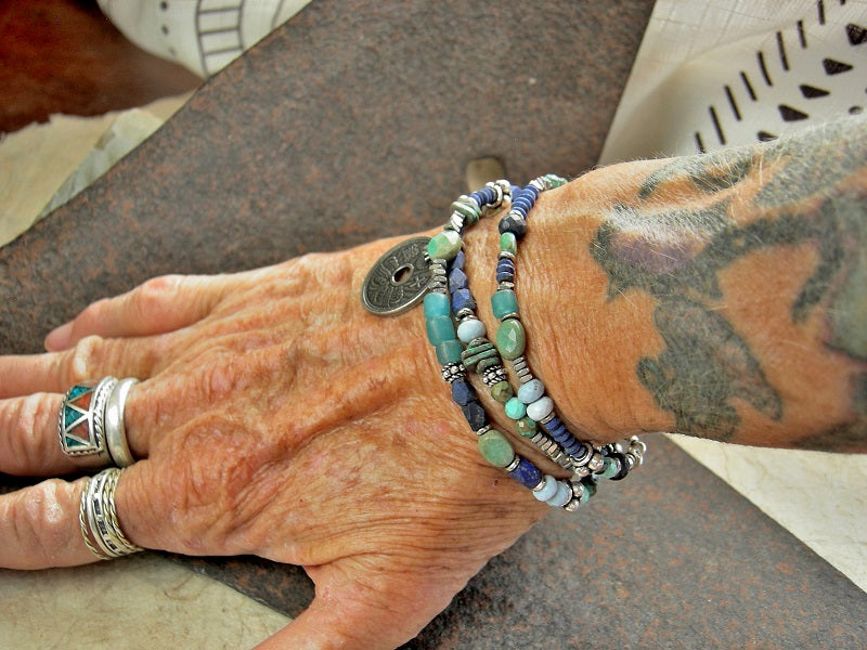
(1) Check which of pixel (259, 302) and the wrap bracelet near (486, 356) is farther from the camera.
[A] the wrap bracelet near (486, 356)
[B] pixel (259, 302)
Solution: [B]
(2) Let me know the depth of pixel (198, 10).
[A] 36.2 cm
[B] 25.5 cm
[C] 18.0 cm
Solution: [A]
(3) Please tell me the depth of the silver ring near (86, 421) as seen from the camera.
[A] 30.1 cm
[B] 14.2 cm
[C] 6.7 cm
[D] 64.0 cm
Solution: [A]
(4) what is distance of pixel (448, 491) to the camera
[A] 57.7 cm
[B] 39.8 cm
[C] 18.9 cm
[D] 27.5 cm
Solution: [D]
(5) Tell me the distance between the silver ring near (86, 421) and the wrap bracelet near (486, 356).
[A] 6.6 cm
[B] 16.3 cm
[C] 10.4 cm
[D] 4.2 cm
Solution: [C]
